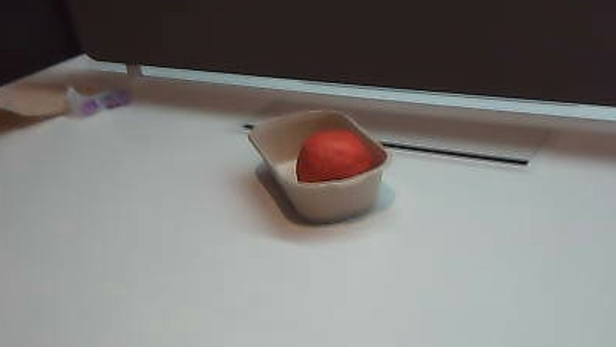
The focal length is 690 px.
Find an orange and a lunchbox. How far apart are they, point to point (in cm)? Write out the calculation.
Orange: at (337, 154), depth ≈ 63.9 cm
Lunchbox: at (328, 203), depth ≈ 63.6 cm
Difference across the image ≈ 4.6 cm
Depth difference = 63.9 - 63.6 = 0.3 cm
Total distance = √(difference across the image² + depth difference²) = √(4.6² + 0.3²) = 4.6 cm
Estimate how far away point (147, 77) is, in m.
1.136
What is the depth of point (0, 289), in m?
0.621
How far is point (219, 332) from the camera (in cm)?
53.3
